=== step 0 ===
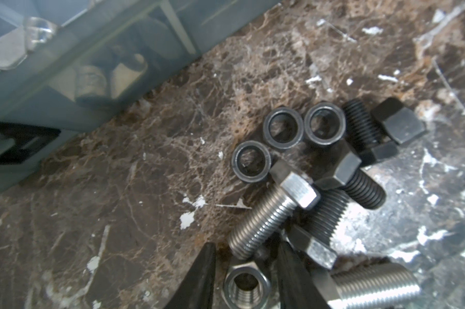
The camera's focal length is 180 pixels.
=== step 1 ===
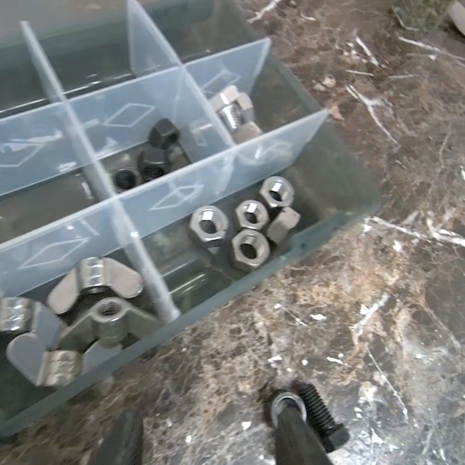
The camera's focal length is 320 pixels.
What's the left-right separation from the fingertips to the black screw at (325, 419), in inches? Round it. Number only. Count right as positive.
+3
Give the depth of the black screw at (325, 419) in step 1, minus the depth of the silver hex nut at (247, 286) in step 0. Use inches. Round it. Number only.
3
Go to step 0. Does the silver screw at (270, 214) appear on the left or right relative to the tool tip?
right
